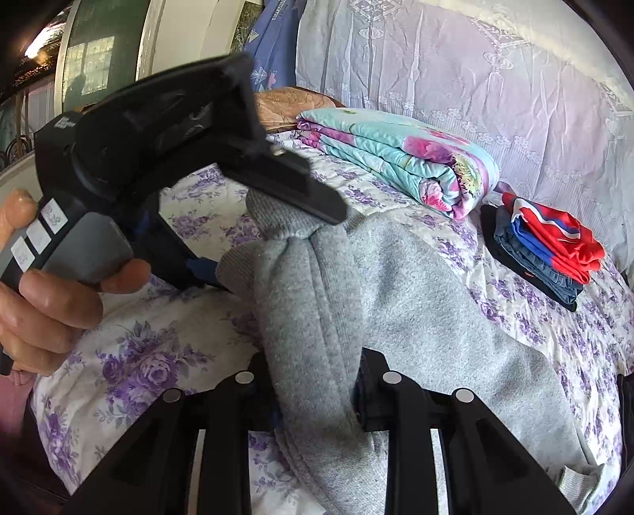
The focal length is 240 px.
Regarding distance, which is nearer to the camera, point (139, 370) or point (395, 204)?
point (139, 370)

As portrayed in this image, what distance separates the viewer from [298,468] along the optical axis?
0.079 m

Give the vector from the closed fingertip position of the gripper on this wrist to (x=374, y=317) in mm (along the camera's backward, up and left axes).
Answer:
(-6, 10, -31)

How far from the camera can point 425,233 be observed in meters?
0.304

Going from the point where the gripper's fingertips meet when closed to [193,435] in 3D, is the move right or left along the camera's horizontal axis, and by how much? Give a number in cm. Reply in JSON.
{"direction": "left", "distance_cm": 4.5}

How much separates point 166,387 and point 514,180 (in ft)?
2.957

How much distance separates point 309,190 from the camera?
0.303ft

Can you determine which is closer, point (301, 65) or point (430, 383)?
point (430, 383)

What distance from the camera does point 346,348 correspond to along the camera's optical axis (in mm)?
87

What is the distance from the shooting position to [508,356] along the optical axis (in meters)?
0.145

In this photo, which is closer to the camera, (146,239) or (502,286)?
(146,239)

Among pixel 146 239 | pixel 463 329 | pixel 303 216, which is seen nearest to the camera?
pixel 303 216

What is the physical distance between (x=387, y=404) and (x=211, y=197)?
28.8 centimetres

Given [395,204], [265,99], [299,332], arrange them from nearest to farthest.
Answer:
[299,332], [395,204], [265,99]

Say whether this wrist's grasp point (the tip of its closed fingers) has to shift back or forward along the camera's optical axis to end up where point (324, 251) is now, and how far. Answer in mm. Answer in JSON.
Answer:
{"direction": "back", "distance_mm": 27}

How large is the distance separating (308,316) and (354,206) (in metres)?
0.270

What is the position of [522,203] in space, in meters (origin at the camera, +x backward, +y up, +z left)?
(-0.295, 0.114, -0.347)

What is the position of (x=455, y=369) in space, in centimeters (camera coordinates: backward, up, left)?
(-14.0, -6.8, -9.5)

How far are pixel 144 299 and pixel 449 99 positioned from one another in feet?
2.903

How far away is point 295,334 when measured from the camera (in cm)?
8.5

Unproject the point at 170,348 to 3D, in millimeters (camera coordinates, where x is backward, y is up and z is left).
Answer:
(-131, -50, 95)

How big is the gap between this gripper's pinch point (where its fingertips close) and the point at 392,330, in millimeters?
43

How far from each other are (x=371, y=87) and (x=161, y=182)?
0.912 m

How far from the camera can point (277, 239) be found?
10.6 cm

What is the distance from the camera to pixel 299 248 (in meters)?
0.101

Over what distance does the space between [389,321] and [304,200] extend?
86 mm

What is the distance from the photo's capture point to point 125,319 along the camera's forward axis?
131 millimetres
